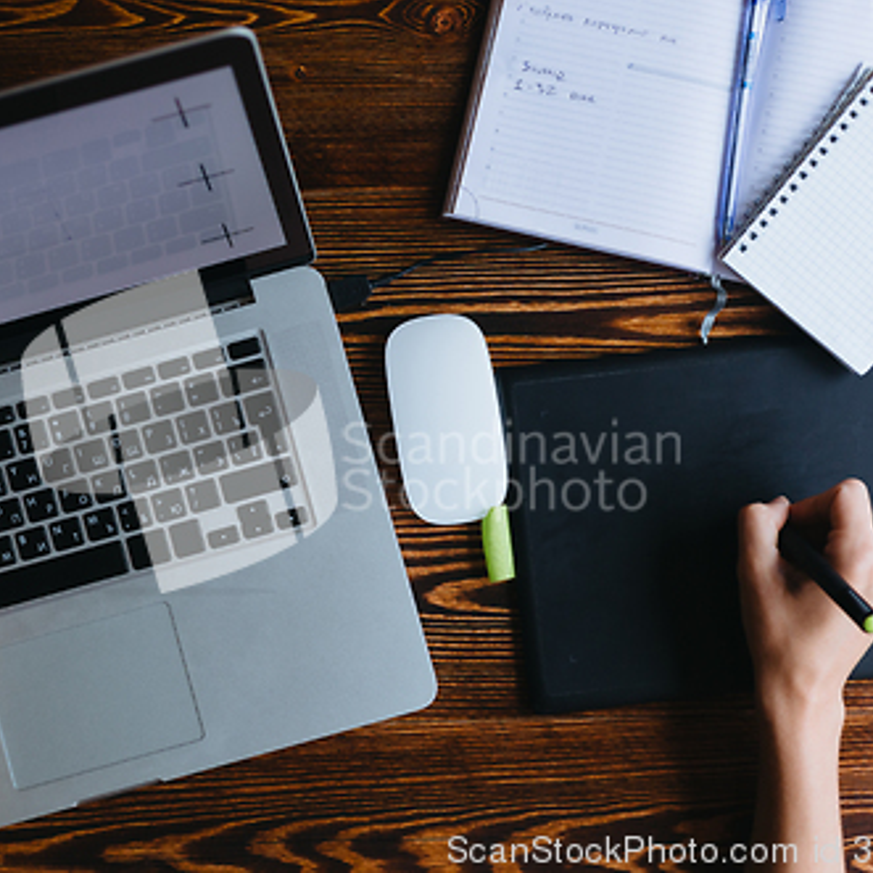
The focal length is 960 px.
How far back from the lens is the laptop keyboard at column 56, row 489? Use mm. About 501 mm from the camera.
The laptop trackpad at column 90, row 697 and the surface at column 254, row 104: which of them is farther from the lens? The laptop trackpad at column 90, row 697 is the more distant one.
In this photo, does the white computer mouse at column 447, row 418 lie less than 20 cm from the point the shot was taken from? no
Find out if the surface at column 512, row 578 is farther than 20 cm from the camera yes
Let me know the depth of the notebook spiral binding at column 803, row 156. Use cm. 53.3 cm, roughly.
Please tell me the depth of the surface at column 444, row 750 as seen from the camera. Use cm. Somewhere near 55.2 cm.
